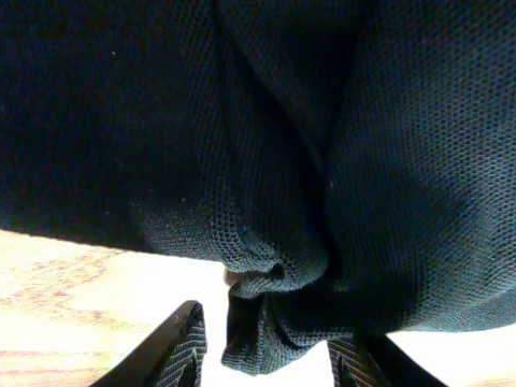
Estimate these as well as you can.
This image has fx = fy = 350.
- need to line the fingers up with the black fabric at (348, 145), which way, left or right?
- right
